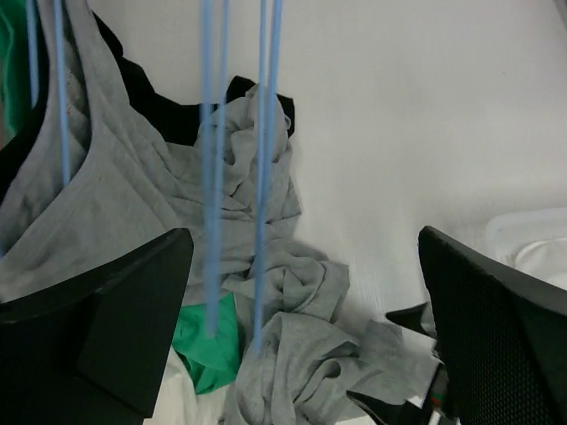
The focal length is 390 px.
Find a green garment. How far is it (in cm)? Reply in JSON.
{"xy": [210, 359], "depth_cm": 43.0}
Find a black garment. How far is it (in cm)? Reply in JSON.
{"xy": [177, 122], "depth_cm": 52.4}
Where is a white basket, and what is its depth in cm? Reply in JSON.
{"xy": [510, 232], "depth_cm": 51.6}
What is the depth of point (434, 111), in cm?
63.8
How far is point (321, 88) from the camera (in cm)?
60.6
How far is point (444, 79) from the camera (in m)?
0.659
